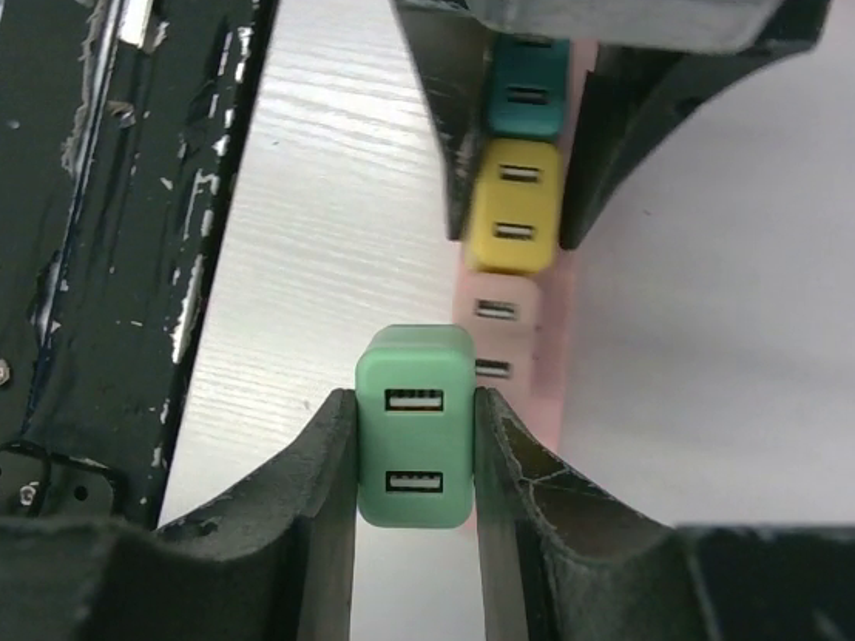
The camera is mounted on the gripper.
Input: Need the yellow plug at pixel <511, 241>'s length.
[1] 41 mm
[2] 73 mm
Output: 1
Input: Ignore everything else; how wide is the yellow plug at pixel <511, 241> (mm)?
Output: 27 mm.
Input: Which is the more distant of the teal plug at pixel <415, 380> and the yellow plug at pixel <511, 241>?
[1] the teal plug
[2] the yellow plug
Output: 2
Input: Quick check: how far is the teal plug at pixel <415, 380> from the yellow plug at pixel <511, 241>?
[1] 79 mm
[2] 44 mm
[3] 258 mm
[4] 143 mm
Output: 1
